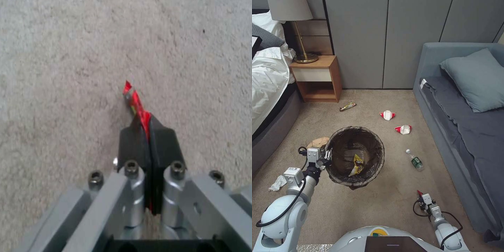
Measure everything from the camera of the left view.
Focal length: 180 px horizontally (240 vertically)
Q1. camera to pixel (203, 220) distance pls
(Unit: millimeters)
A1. 76 millimeters from the camera.

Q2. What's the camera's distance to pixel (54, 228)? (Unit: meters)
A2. It's roughly 0.069 meters from the lens.

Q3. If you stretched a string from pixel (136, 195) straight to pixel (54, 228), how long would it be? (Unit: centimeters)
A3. Roughly 4.1 centimeters in a straight line.

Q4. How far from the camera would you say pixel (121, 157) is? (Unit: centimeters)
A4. Pixel (121, 157) sits about 10.4 centimeters away.

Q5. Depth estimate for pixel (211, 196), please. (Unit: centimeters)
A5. The camera is 7.3 centimeters from pixel (211, 196).

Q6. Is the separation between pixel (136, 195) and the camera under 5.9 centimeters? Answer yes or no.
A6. no

